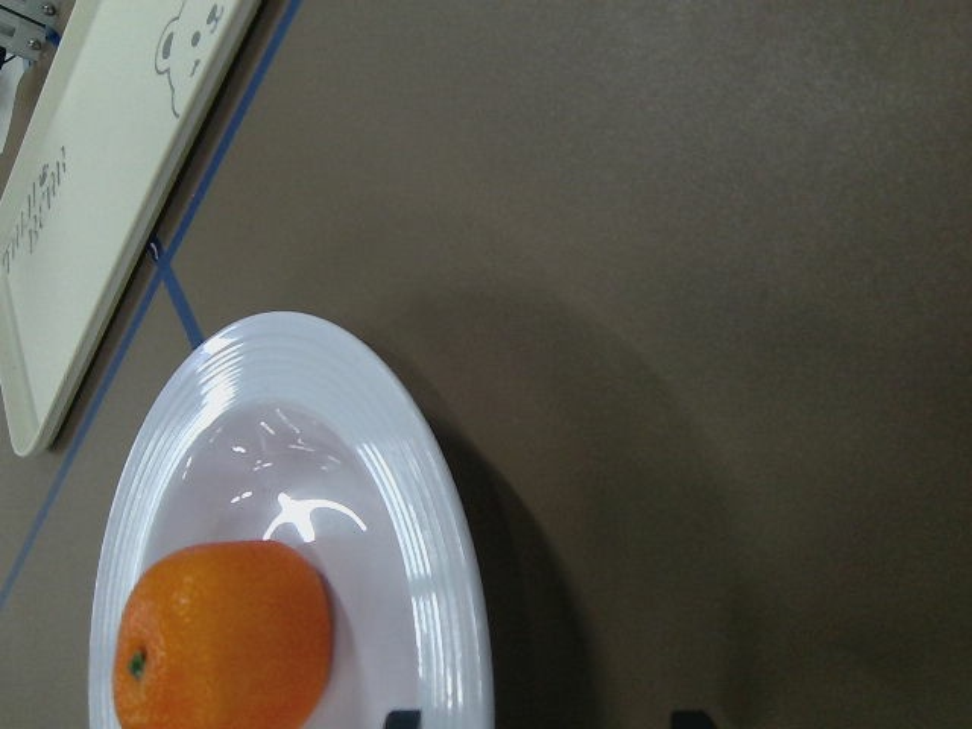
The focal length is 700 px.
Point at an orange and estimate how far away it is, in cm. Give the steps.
Location: (224, 634)
Edges: (119, 634), (331, 634)
Size in the image = 331 - 119 = 212 px
Actual size ≈ 6.5 cm
Depth = focal length * actual size / size in the image = 700 * 6.5 / 212 = 21.5 cm
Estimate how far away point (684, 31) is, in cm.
19.0
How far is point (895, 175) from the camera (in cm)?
15.0
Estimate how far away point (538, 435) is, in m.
0.201
